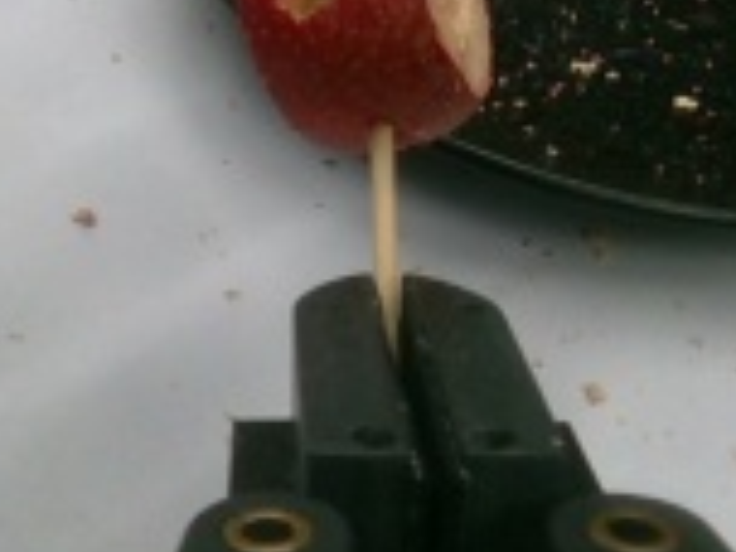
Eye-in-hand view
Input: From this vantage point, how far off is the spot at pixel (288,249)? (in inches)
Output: I'd estimate 7.7 inches.
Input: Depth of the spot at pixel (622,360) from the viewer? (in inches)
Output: It's 7.5 inches away.
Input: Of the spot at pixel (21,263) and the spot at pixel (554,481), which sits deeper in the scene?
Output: I'd go with the spot at pixel (21,263).
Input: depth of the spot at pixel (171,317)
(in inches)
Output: It's 7.1 inches away.
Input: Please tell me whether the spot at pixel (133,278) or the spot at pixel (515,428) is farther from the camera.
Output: The spot at pixel (133,278), I'd say.
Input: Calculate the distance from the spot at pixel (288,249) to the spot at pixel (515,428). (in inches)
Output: They're about 4.7 inches apart.
